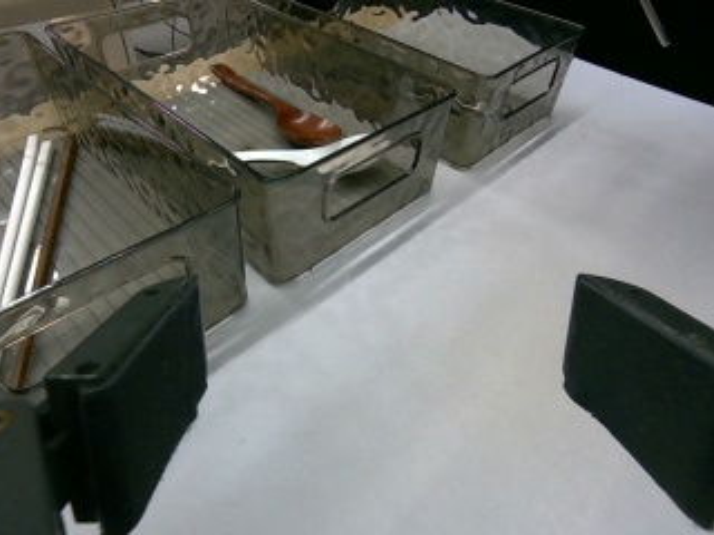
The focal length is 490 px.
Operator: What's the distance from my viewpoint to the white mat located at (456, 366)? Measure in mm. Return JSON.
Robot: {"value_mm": 256}
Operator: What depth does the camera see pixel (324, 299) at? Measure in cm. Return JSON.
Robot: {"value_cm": 28.1}
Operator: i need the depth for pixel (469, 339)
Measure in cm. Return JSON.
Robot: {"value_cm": 26.9}
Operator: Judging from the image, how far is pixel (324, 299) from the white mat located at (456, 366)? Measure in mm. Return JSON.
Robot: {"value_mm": 82}
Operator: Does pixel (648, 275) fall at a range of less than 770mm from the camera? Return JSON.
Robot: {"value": true}
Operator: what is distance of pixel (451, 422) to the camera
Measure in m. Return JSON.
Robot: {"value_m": 0.234}
